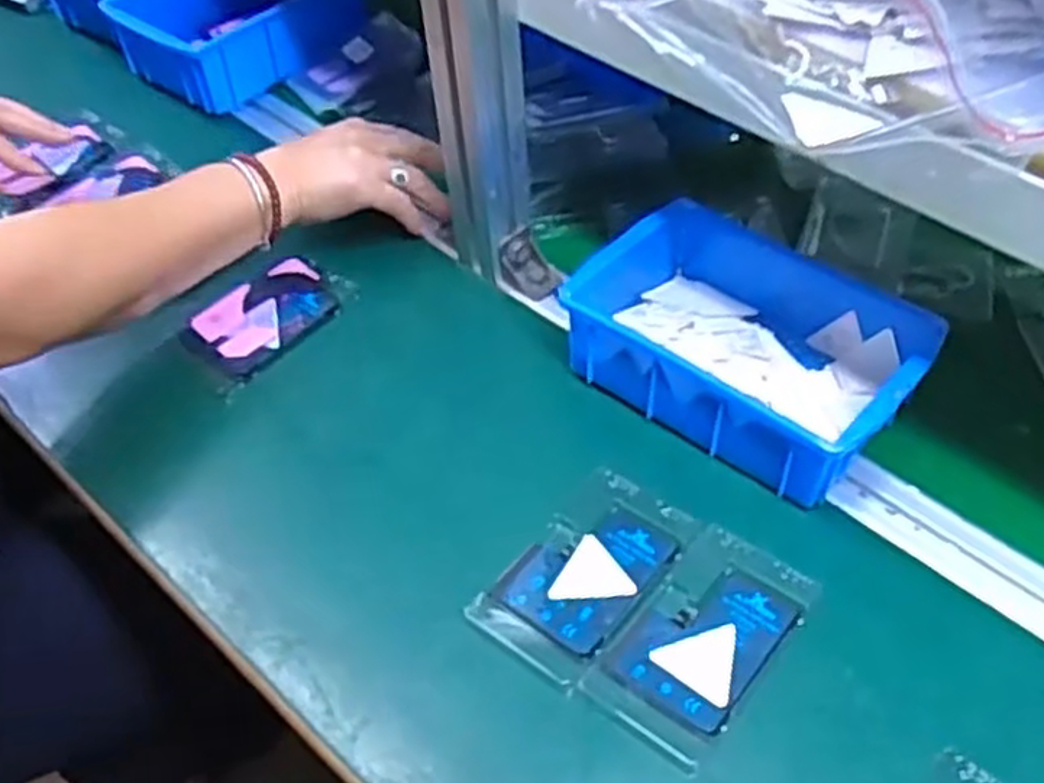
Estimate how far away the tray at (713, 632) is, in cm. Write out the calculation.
Opposite edges: (767, 553), (633, 731)
True span ~ 11.8 cm
Span in pixels = sqrt((767 - 633)**2 + (731 - 553)**2) = 223 px
Focal length ~ 990 px
Depth = focal length * true span / span in pixels = 990 * 11.8 / 223 = 52.4 cm
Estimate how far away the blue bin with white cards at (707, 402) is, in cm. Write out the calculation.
Opposite edges: (597, 250), (888, 422)
True span ~ 21.2 cm
Span in pixels = sqrt((888 - 597)**2 + (422 - 250)**2) = 338 px
Depth = focal length * true span / span in pixels = 990 * 21.2 / 338 = 62.1 cm
